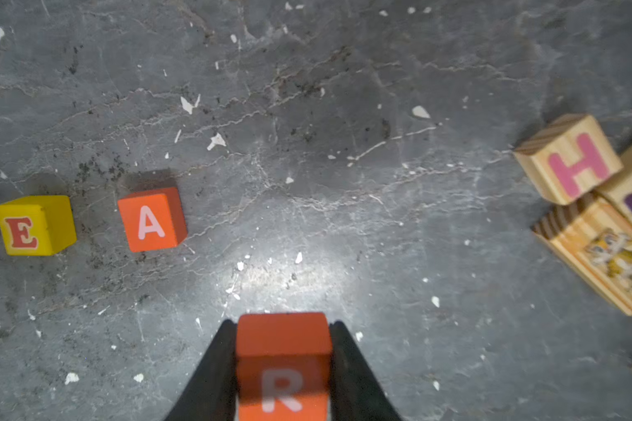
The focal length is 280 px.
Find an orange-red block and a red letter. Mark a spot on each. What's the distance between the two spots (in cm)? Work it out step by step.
Orange-red block: at (152, 214), depth: about 15.4 cm
Red letter: at (19, 224), depth: about 15.7 cm
Gap in the image plane: about 7.7 cm
Depth gap = 15.7 - 15.4 = 0.3 cm
Total distance = sqrt(gap in the image plane^2 + depth gap^2) = sqrt(7.7^2 + 0.3^2) = 7.7 cm
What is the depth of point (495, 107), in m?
0.143
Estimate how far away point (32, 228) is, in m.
0.157
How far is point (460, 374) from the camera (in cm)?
17.5
